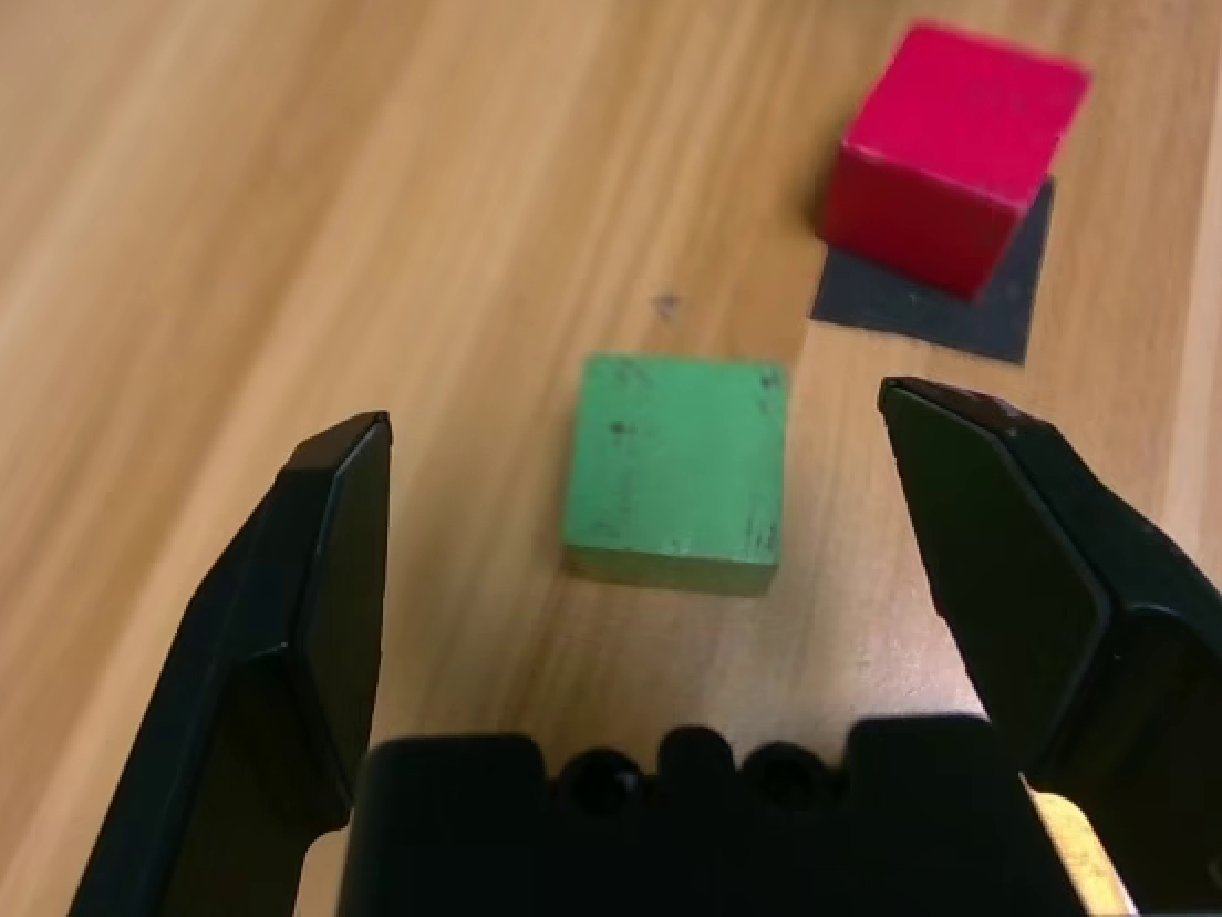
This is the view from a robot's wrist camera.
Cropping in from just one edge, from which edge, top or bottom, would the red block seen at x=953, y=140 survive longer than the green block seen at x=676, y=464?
bottom
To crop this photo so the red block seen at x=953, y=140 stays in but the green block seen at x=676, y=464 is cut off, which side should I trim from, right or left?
left
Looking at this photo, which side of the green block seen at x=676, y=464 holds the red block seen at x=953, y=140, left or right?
right
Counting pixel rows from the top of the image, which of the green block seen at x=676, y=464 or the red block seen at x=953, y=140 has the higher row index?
the green block
